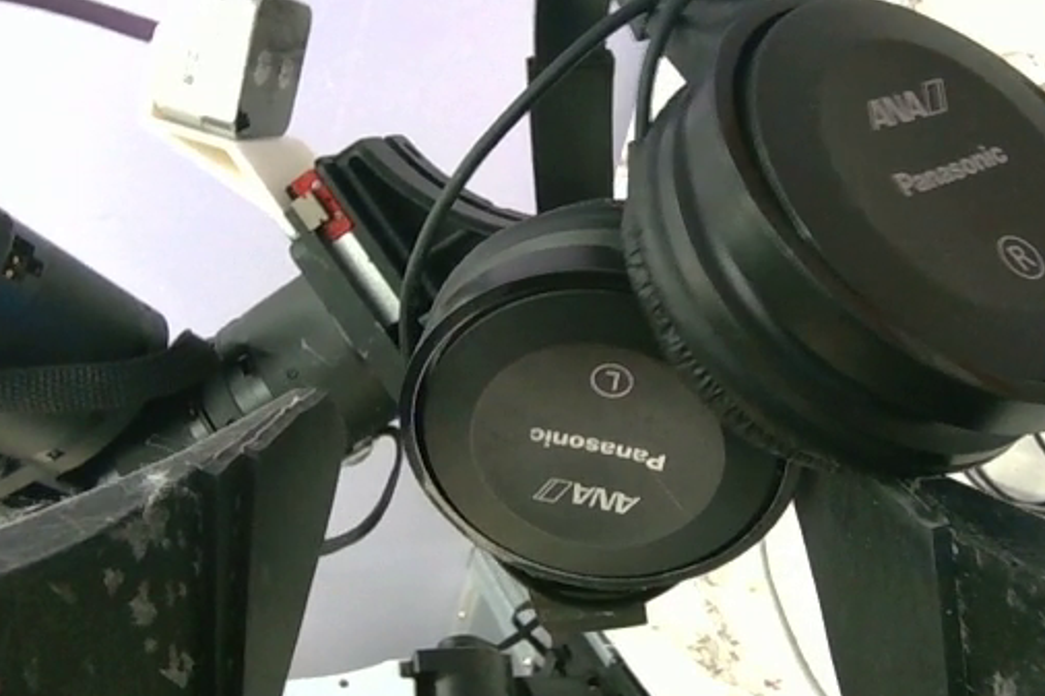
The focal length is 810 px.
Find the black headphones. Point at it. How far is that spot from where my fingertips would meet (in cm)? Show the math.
Where the fingertips would meet: pixel (554, 426), depth ≈ 14.9 cm
Black headphones: pixel (872, 261), depth ≈ 8.9 cm
Ahead = object depth - fingertip depth = 8.9 - 14.9 = -6.0 cm
Right of the fingertips ≈ 3.7 cm
Down from the fingertips ≈ -2.6 cm
Distance = √(ahead² + right² + down²) = √((-6.0)² + 3.7² + (-2.6)²) = 7.5 cm
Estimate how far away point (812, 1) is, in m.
0.110
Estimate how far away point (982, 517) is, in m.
0.088
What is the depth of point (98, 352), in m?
0.234
